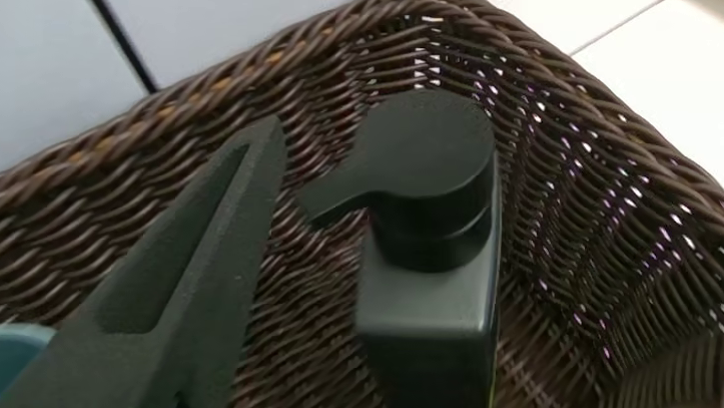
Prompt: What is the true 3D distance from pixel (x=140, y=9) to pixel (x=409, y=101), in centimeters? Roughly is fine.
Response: 11cm

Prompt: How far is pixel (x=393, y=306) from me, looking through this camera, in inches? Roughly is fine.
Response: 7in

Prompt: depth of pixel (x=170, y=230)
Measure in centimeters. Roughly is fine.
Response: 10cm

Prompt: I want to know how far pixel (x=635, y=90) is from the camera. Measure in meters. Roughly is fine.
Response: 0.34m

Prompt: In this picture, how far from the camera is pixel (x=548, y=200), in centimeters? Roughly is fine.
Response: 25cm

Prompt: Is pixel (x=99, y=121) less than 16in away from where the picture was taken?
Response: Yes

